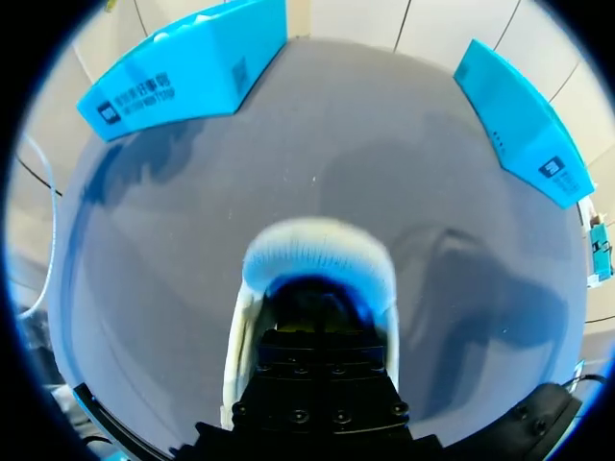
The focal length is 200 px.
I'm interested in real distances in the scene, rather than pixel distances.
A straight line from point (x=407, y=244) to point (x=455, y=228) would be 0.065 metres long.
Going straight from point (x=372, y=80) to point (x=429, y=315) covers 0.337 metres.
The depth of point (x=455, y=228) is 0.181 metres.
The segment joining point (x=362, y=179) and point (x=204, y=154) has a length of 0.180 metres.
